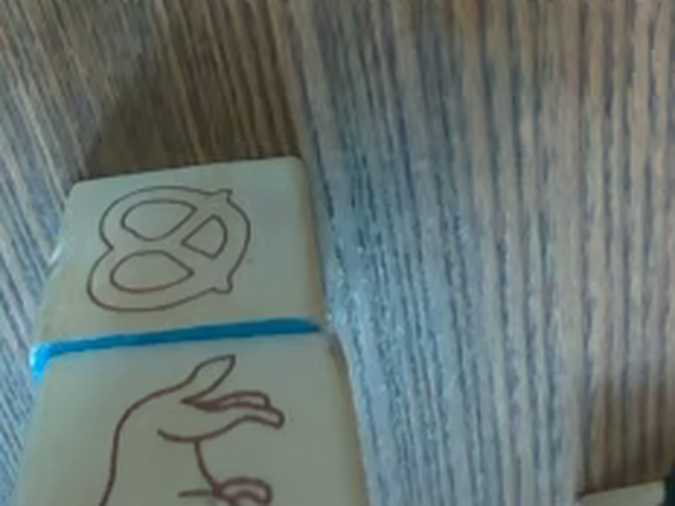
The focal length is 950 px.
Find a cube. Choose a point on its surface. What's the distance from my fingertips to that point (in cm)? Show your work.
Where the fingertips would meet: at (253, 490), depth ≈ 9.5 cm
Cube: at (184, 257), depth ≈ 10.1 cm
Forward = object depth - fingertip depth = 10.1 - 9.5 = 0.6 cm
Right of the fingertips ≈ -0.7 cm
Down from the fingertips ≈ -2.3 cm
Straight-line distance = √(forward² + right² + down²) = √(0.6² + (-0.7)² + (-2.3)²) = 2.5 cm
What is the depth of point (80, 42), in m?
0.109
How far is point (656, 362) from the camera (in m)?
0.137
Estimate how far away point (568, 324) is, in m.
0.133
